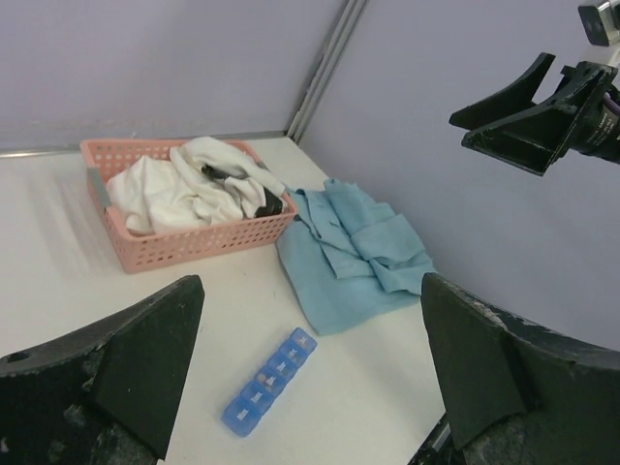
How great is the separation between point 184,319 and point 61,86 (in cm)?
63.5

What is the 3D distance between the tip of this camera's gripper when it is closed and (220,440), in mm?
370

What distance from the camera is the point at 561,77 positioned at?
2.067 feet

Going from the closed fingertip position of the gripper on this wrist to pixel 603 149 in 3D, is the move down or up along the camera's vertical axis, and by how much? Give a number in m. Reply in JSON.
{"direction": "up", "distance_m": 0.101}

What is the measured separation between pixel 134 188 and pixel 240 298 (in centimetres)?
22.9

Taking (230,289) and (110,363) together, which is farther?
(230,289)

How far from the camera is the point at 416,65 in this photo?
79.7cm

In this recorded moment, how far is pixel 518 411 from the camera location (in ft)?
0.252

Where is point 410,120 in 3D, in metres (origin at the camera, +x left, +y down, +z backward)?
(-0.209, -0.246, -0.835)

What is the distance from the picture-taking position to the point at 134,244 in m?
0.476

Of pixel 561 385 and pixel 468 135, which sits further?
pixel 468 135

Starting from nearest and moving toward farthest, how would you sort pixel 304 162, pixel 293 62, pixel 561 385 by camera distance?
pixel 561 385 < pixel 293 62 < pixel 304 162

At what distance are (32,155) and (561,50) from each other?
2.900ft

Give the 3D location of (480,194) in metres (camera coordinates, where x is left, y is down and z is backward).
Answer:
(-0.338, -0.077, -0.770)

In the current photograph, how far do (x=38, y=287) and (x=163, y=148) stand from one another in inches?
11.08

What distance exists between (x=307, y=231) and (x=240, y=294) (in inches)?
7.26

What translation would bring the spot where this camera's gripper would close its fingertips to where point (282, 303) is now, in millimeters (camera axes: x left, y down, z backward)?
(51, 96, -456)

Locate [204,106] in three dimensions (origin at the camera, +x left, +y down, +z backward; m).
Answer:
(0.237, -0.269, -0.806)

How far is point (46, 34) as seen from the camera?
1.724ft

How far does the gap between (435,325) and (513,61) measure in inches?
28.35

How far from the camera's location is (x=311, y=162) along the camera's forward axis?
3.188ft

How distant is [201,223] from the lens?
0.564m

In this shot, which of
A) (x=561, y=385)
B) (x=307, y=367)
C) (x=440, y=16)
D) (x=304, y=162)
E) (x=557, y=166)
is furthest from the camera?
(x=304, y=162)

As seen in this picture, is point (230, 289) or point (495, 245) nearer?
point (230, 289)

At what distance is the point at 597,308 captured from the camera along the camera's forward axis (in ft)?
2.236

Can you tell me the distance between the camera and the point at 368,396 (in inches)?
21.78

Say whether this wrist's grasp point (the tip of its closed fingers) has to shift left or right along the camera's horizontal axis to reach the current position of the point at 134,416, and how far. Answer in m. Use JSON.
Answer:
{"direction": "left", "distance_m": 0.042}
